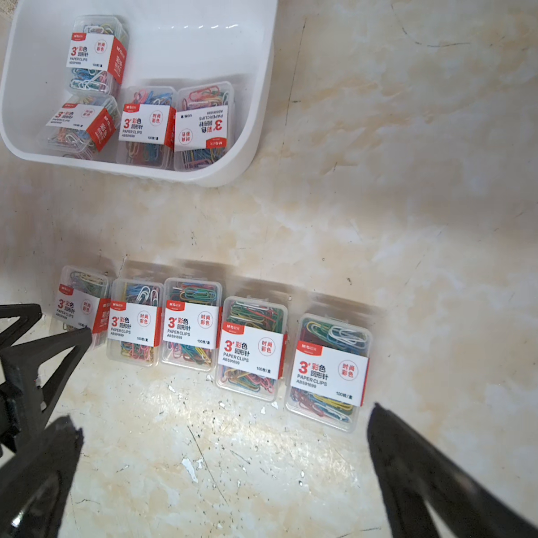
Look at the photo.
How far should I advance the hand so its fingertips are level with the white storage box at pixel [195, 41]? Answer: 288 millimeters in the pointing direction.
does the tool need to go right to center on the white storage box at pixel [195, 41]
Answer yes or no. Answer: no
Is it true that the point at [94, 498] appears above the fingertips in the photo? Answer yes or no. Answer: No.
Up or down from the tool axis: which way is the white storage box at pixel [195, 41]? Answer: Move the gripper up.
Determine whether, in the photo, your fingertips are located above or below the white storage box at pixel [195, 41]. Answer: In the photo, the fingertips are below the white storage box at pixel [195, 41].
